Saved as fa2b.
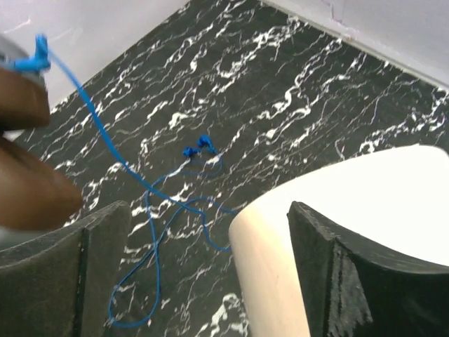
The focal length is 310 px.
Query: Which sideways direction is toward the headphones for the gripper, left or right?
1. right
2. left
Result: 2.
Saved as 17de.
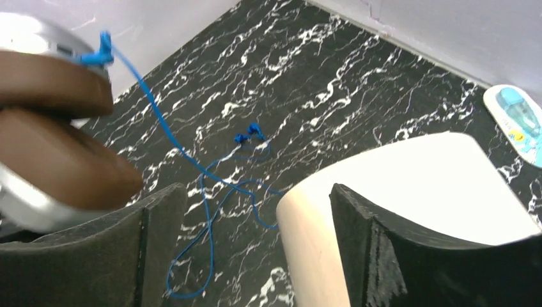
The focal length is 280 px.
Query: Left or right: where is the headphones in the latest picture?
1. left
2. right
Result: 1.
